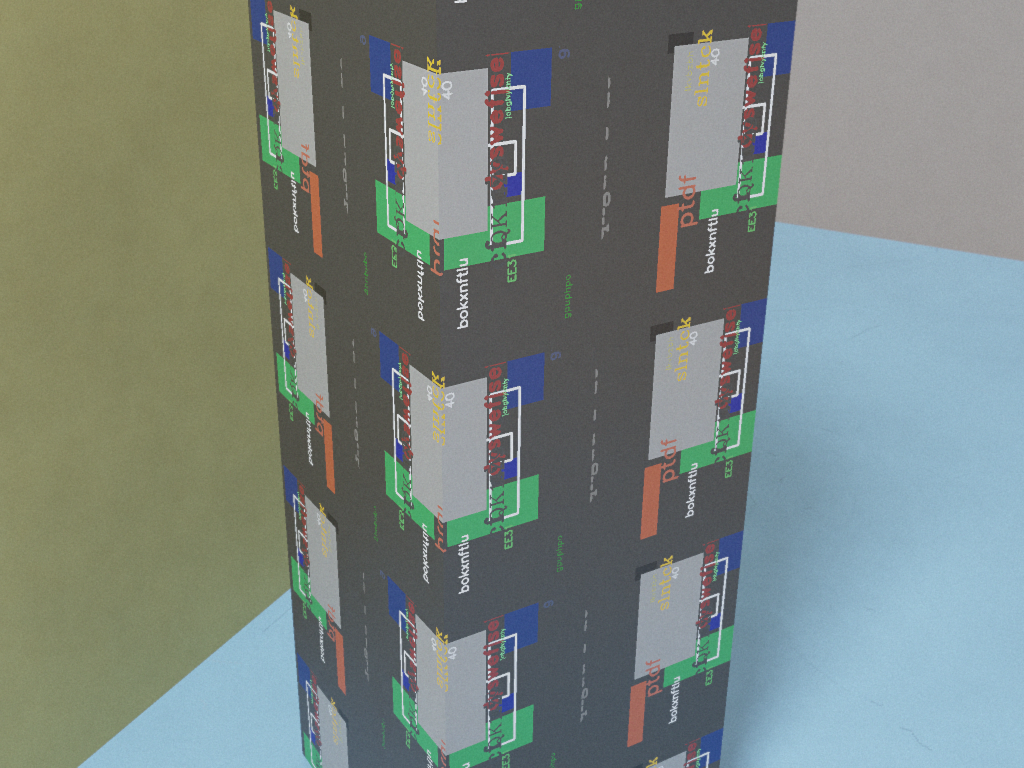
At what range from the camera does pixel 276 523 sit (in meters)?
0.374

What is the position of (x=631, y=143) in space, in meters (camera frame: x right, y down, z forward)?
(0.019, -0.039, 0.212)

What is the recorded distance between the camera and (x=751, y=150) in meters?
0.227

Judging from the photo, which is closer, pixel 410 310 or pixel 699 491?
pixel 410 310

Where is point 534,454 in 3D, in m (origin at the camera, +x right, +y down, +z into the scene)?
(0.004, 0.012, 0.226)

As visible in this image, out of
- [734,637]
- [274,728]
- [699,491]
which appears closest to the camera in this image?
[699,491]

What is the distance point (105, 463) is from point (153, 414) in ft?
0.059

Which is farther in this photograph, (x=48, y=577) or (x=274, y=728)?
(x=274, y=728)

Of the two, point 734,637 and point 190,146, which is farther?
point 734,637

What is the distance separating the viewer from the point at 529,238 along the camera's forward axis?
8.20 inches

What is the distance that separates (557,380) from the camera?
22.3 cm

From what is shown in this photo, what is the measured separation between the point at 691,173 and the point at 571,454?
53 mm

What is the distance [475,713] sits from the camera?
0.242 meters

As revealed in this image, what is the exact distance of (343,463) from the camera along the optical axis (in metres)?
0.255

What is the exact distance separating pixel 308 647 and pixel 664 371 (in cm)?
11.6

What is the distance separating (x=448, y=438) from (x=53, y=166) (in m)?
0.115

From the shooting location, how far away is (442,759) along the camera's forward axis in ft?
0.801

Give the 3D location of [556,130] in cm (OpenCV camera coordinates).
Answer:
(0.7, -3.9, 20.3)

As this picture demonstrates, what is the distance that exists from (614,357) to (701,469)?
36mm

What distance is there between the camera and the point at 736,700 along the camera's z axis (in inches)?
13.53

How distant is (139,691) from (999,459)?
30.3 cm

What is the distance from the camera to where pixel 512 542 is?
0.758 feet

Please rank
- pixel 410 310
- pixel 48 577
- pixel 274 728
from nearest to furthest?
pixel 410 310
pixel 48 577
pixel 274 728
